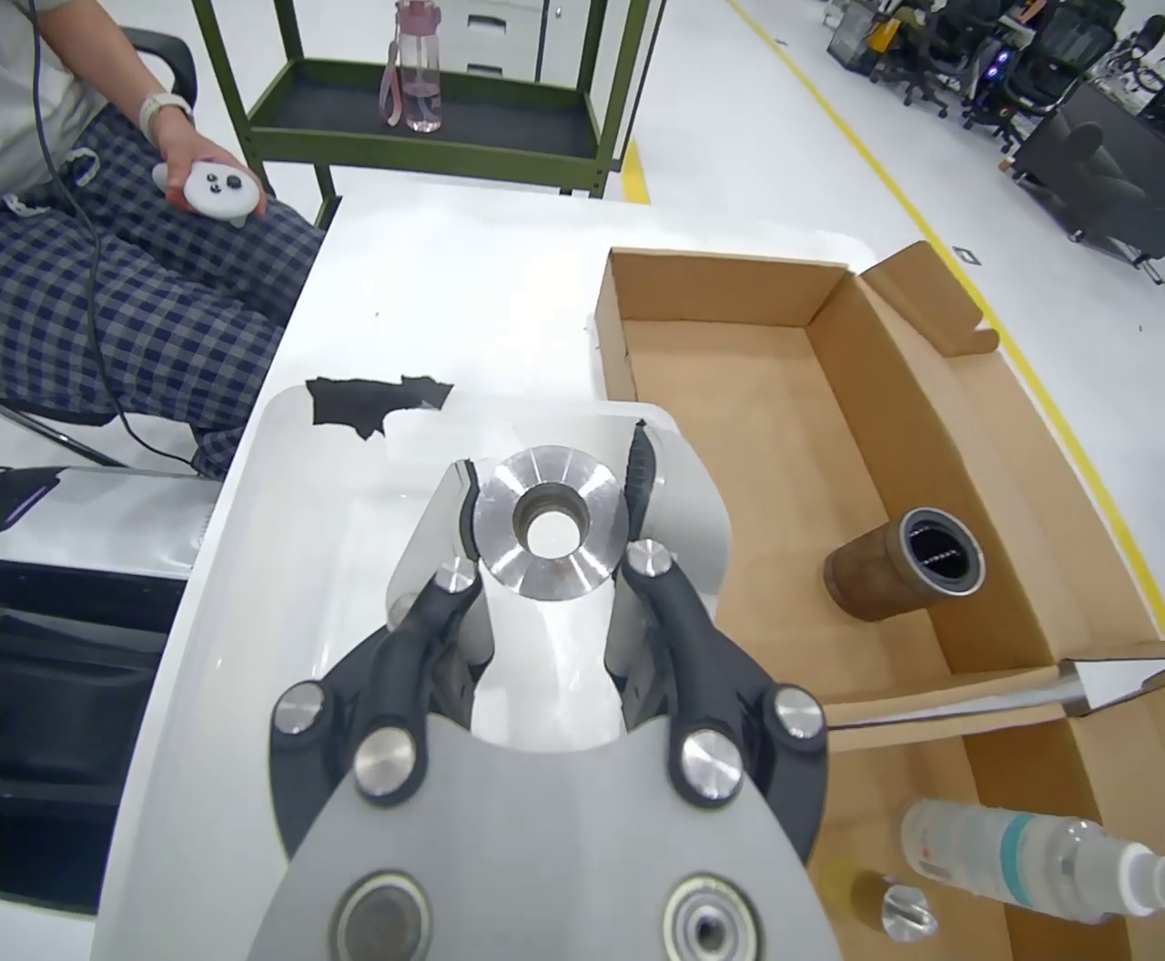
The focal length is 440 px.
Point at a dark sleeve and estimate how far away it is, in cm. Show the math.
Pixel: (904, 565)
Edges: (825, 586), (977, 542)
Apparent span = √((977 - 825)² + (586 - 542)²) = 158 px
Physical span ≈ 8.7 cm
Depth = focal length × physical span / apparent span = 440 × 8.7 / 158 = 24.2 cm
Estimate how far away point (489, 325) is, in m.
0.367
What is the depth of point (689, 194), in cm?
168.7
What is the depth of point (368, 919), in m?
0.043
